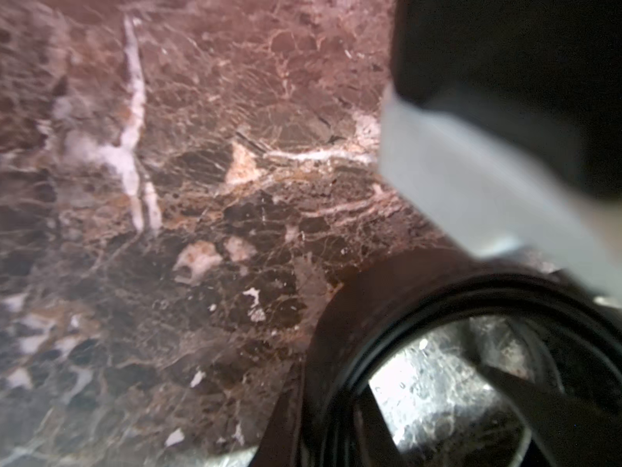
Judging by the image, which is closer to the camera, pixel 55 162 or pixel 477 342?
pixel 55 162

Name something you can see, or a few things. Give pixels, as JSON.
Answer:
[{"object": "coil", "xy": [363, 307]}]

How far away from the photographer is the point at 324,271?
10.2 cm

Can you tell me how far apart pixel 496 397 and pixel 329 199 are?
0.111 m

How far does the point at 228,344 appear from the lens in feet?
0.321

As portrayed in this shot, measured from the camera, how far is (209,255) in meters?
0.096

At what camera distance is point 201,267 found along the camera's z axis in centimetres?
9.6

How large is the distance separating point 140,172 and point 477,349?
149 mm

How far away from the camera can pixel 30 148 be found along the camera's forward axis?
0.291 feet

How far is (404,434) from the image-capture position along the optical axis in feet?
0.354

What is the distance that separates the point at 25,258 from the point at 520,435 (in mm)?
204

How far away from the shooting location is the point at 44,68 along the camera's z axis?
8.9 centimetres

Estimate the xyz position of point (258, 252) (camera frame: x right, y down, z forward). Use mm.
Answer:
(-19, 7, 99)

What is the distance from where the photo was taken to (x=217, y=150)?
9.6cm

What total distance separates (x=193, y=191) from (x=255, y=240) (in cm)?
2.7

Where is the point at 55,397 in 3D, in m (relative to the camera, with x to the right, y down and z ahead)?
(-0.082, 0.050, 0.091)
